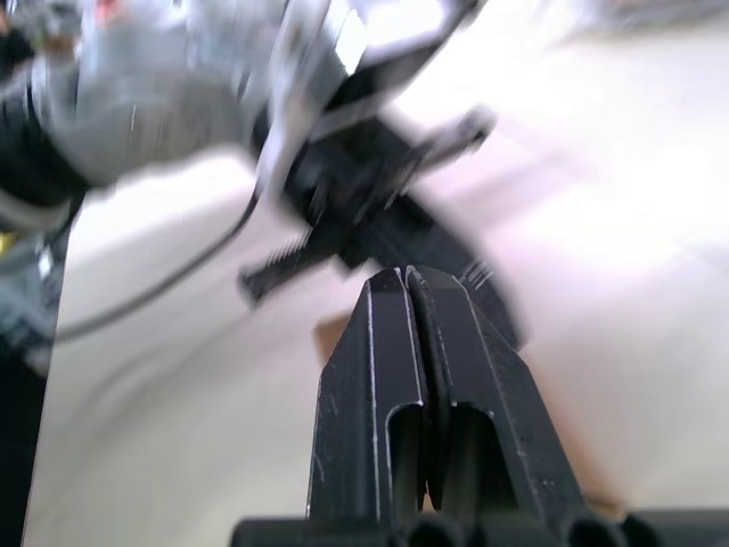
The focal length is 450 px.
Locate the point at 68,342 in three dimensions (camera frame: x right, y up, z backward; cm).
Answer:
(-21.1, -5.3, -31.8)

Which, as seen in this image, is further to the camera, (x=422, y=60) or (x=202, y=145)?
(x=202, y=145)

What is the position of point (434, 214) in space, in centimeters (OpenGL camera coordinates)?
(2.8, 2.1, -16.9)

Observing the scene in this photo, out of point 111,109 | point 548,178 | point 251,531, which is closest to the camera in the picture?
point 251,531

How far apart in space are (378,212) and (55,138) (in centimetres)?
14.5

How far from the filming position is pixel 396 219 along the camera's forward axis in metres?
0.170

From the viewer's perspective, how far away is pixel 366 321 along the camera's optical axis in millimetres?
72

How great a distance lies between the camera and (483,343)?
6.8 centimetres

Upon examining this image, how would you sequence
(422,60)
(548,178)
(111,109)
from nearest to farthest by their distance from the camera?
(422,60) → (111,109) → (548,178)

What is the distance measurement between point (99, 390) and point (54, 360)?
59 mm

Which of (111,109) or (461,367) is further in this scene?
(111,109)

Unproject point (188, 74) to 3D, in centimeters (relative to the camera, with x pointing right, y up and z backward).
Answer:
(-7.0, 8.0, -18.0)

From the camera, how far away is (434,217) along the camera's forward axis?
0.168 meters

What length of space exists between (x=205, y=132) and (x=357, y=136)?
0.264 ft

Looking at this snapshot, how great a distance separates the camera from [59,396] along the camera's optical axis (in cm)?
28.8

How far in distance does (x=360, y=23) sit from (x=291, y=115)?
3.6 centimetres

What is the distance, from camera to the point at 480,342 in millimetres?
68

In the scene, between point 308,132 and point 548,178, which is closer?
point 308,132

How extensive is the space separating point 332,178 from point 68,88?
0.125 m

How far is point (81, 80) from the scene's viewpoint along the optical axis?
0.180 m

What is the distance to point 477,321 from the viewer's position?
71 mm

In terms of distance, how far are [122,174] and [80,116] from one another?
0.031 m

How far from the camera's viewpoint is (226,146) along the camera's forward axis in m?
0.206
